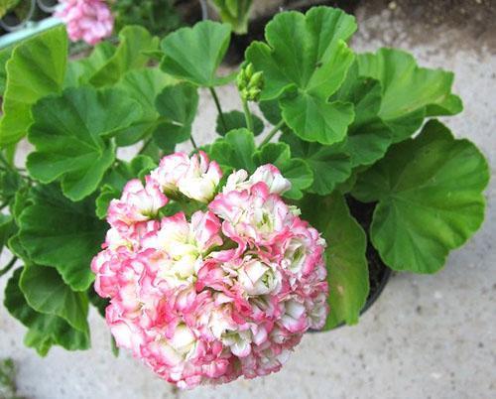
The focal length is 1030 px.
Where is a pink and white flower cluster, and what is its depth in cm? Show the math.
Pixel: (210, 273)
Edge pixels: (109, 207), (304, 331)
Apparent size = √((304 - 109)² + (331 - 207)²) = 231 px
Actual size ≈ 9.4 cm
Depth = focal length · actual size / apparent size = 1030 · 9.4 / 231 = 41.9 cm
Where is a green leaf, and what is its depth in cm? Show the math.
Pixel: (426, 198)
Edge pixels: (394, 267), (451, 136)
Apparent size = √((451 - 394)² + (267 - 136)²) = 143 px
Actual size ≈ 7.6 cm
Depth = focal length · actual size / apparent size = 1030 · 7.6 / 143 = 54.7 cm
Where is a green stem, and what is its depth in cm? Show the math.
Pixel: (218, 107)
Edge pixels: (211, 87), (226, 130)
Apparent size = √((226 - 211)² + (130 - 87)²) = 46 px
Actual size ≈ 2.3 cm
Depth = focal length · actual size / apparent size = 1030 · 2.3 / 46 = 51.5 cm
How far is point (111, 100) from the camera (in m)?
0.529
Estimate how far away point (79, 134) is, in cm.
53.3
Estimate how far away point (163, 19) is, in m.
0.743
